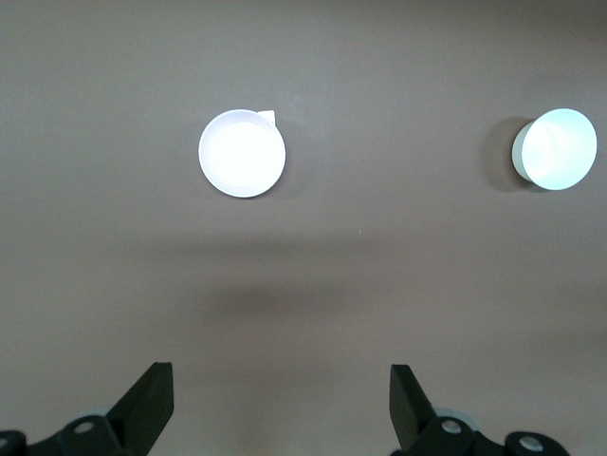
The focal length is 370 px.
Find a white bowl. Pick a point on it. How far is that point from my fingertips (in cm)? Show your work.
Where the fingertips would meet: pixel (283, 371), depth: about 16.4 cm
White bowl: pixel (241, 147), depth: about 54.7 cm
Forward = object depth - fingertip depth = 54.7 - 16.4 = 38.3 cm
Right of the fingertips: about -8.6 cm
Down from the fingertips: about -18.8 cm
Straight-line distance = sqrt(forward^2 + right^2 + down^2) = sqrt(38.3^2 + (-8.6)^2 + (-18.8)^2) = 43.5 cm
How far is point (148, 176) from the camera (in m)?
0.55
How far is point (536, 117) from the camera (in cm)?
58.0
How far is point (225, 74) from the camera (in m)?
0.53
